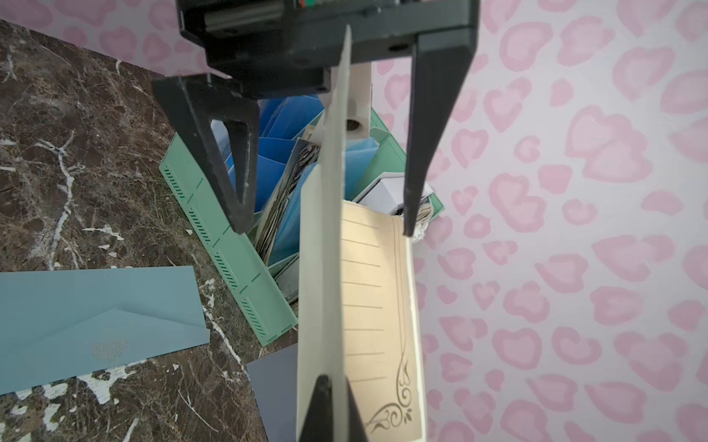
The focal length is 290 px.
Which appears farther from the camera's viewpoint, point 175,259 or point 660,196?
point 660,196

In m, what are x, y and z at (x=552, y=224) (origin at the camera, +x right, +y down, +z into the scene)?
(0.315, 0.006, 0.486)

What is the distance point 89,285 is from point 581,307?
2.226 ft

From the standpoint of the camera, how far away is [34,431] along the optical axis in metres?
0.218

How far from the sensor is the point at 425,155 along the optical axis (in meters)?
0.132

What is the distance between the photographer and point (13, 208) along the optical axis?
0.936 ft

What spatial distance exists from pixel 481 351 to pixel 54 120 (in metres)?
0.765

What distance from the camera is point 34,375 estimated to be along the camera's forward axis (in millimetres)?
233

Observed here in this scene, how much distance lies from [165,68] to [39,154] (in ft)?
1.228

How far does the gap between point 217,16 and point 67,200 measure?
1.223 ft

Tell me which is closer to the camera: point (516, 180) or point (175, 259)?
point (175, 259)

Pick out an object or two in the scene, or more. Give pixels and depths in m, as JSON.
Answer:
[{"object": "slate-grey envelope", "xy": [274, 397], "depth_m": 0.390}]

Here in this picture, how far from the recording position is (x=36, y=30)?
1.476 ft

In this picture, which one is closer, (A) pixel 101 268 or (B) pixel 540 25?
(A) pixel 101 268

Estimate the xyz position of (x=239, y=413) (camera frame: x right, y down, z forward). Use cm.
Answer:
(-14.7, 23.1, 34.7)

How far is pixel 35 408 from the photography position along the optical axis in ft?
0.738

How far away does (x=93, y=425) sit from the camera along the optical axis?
24.6 centimetres

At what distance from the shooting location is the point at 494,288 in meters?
0.527
